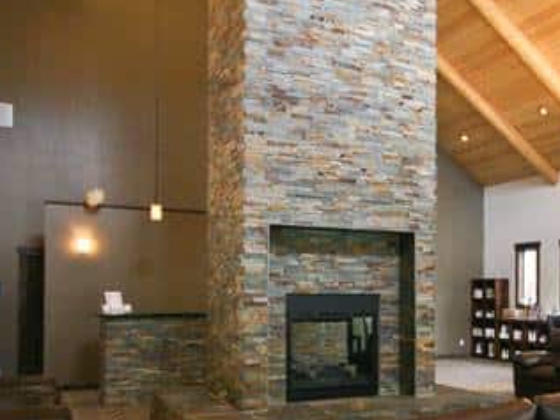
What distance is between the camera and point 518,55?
9.50 meters

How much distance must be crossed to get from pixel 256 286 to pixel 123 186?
563cm

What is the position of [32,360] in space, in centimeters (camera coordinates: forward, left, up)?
(1063, 345, -219)

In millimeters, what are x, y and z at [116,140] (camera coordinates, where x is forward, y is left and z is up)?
(11188, 2337, 974)

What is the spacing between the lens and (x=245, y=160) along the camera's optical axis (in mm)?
5998

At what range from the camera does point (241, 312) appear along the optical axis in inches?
233

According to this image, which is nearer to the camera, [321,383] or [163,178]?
[321,383]

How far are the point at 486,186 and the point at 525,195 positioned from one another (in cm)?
121

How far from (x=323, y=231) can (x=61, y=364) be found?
18.3ft

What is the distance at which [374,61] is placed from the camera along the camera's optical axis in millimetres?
6456

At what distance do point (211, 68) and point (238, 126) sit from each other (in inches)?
57.5

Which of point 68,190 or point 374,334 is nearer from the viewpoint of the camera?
point 374,334

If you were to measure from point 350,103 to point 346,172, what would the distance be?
62 centimetres

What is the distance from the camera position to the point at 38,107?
10931 mm

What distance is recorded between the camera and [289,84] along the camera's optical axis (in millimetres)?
6185

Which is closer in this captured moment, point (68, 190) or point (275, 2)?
point (275, 2)

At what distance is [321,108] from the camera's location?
6245 mm

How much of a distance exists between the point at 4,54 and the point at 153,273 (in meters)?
3.59

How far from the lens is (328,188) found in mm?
6182

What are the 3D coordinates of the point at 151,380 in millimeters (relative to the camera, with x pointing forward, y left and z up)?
(8581, 1487, -2046)

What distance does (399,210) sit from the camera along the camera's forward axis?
636 cm
